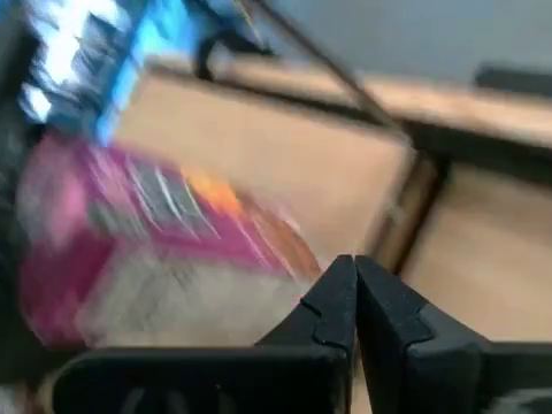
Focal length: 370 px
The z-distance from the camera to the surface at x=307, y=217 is 21 centimetres.
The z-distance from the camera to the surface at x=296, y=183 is 22 centimetres.
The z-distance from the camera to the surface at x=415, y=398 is 5 centimetres.
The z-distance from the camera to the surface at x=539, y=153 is 16 centimetres.
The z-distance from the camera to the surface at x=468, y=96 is 19 centimetres.
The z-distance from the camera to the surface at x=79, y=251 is 12 centimetres.
